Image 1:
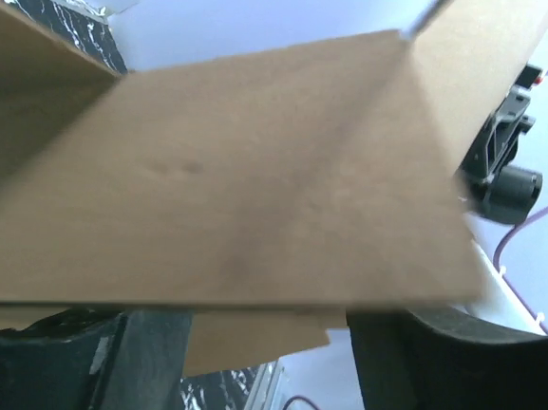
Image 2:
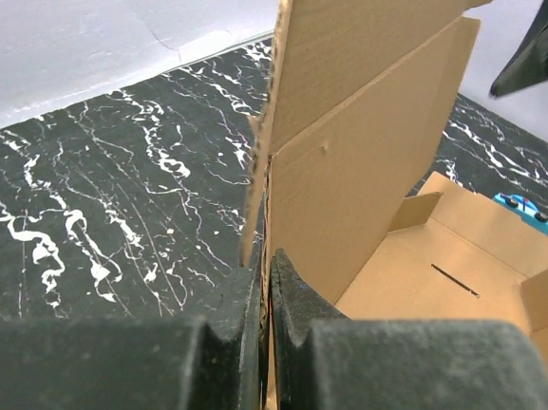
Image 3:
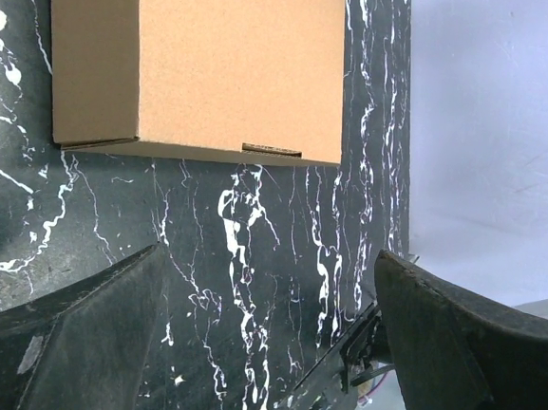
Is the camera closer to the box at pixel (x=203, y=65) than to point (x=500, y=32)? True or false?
True
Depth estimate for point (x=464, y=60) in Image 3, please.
Roughly 67.2 centimetres from the viewpoint.
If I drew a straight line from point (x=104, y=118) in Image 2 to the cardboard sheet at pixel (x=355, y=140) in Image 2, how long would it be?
Around 41.4 centimetres.
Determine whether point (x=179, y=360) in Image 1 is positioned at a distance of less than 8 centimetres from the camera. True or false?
False
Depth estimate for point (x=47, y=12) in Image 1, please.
That's 53.1 centimetres.
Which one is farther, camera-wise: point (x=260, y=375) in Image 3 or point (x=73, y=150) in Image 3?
It's point (x=260, y=375) in Image 3.
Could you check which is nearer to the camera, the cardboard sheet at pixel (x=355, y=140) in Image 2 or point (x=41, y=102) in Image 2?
The cardboard sheet at pixel (x=355, y=140) in Image 2 is the nearer one.
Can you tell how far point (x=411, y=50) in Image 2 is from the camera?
The depth is 20.3 centimetres.
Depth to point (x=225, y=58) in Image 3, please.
About 17.3 centimetres.
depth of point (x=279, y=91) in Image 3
Maybe 21.2 centimetres.
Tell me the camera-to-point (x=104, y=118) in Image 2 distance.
49.6 centimetres.
